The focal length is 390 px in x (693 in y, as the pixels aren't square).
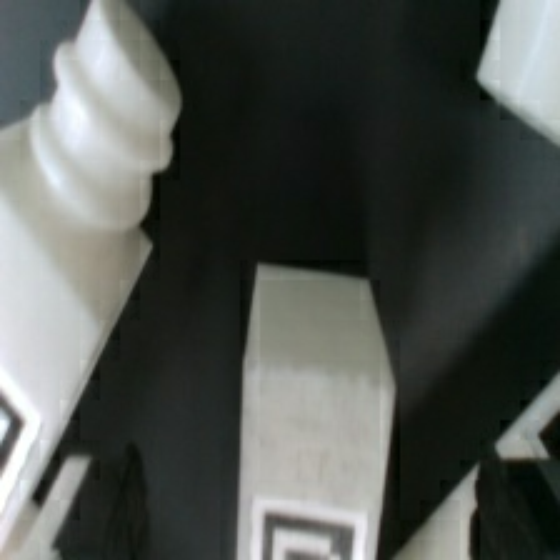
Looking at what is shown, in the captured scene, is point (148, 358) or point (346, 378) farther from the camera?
point (148, 358)

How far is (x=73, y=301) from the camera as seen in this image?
76 millimetres

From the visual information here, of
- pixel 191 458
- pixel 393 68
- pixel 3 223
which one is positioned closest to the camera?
pixel 3 223

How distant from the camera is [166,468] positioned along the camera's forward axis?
4.68 inches

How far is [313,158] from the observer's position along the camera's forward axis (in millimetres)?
99

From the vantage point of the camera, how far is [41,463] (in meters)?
0.084

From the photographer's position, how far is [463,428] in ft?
0.371

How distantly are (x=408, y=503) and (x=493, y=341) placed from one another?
0.036 metres

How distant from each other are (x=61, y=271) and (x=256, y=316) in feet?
0.127

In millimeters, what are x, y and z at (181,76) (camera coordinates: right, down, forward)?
(-25, -27, 96)

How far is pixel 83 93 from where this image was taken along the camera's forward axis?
7.2cm

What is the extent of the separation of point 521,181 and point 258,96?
0.217 ft

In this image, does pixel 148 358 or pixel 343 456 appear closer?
pixel 343 456

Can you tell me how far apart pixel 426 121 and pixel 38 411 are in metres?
0.094

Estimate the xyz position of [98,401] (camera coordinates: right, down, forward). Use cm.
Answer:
(-5.4, 2.0, 11.5)

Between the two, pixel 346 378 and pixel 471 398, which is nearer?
pixel 346 378

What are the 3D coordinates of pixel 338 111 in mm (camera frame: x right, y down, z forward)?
(13, -23, 97)

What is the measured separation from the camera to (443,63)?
94mm

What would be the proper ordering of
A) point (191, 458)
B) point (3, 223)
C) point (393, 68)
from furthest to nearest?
point (191, 458) > point (393, 68) > point (3, 223)

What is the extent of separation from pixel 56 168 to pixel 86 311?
0.053ft

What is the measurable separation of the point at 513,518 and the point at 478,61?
0.058m

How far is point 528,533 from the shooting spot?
0.225ft

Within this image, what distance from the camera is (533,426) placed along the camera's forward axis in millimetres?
110
